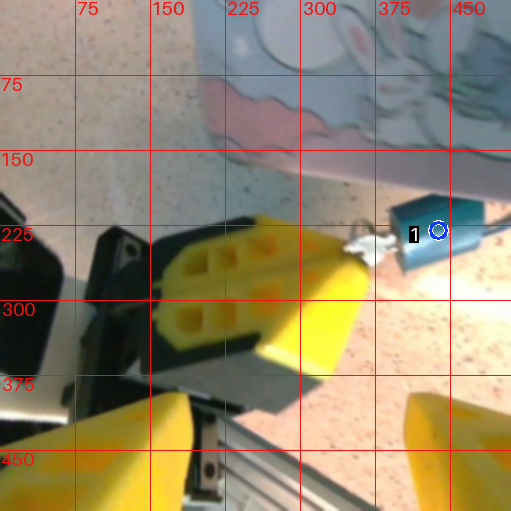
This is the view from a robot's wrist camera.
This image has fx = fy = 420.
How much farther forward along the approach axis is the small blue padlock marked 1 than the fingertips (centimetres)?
4.1

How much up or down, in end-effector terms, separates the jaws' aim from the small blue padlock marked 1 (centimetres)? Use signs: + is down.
-2.8

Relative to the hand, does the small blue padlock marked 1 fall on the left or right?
right

